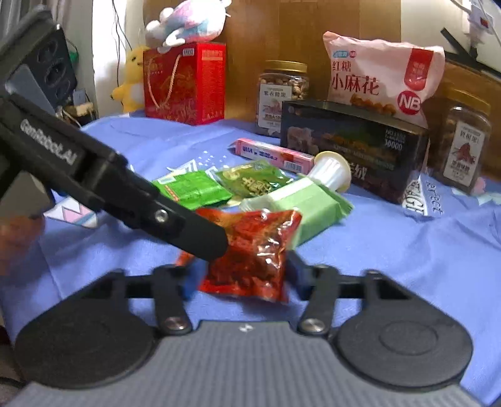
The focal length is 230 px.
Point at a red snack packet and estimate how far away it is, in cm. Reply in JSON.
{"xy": [251, 269], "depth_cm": 13.0}
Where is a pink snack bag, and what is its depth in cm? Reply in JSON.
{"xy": [381, 77], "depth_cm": 30.4}
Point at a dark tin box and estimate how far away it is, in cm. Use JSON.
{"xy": [383, 149], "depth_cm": 22.5}
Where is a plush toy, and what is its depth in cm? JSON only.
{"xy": [195, 20], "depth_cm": 36.6}
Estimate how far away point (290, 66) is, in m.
0.375
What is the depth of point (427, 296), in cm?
11.8
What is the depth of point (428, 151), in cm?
31.3
